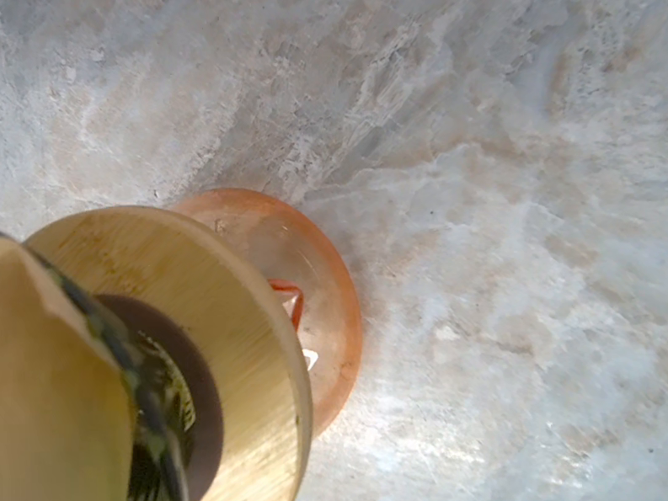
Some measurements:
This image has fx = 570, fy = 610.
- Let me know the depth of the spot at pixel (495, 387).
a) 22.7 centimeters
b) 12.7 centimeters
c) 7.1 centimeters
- a)
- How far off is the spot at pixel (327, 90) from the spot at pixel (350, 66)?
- 1.2 centimeters
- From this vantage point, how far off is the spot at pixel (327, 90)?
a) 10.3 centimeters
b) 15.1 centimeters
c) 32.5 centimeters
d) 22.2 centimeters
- d)
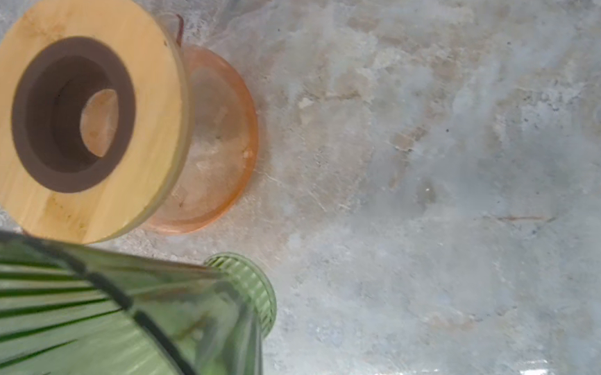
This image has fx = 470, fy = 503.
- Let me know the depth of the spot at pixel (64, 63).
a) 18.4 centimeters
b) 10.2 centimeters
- a)
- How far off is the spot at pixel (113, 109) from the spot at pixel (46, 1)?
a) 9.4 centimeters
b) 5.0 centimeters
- b)
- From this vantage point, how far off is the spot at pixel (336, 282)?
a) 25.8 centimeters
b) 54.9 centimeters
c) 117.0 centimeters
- a)
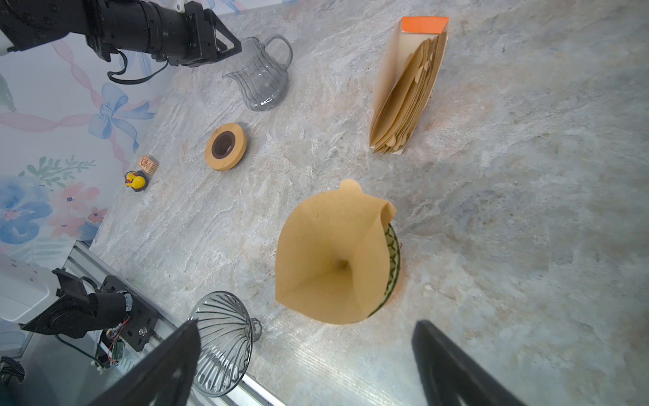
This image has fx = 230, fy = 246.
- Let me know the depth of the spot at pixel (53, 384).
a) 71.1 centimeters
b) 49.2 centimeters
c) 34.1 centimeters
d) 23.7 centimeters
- b)
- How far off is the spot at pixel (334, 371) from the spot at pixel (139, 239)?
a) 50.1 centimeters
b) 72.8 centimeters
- a)
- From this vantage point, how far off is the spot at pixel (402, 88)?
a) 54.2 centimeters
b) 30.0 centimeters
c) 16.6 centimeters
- b)
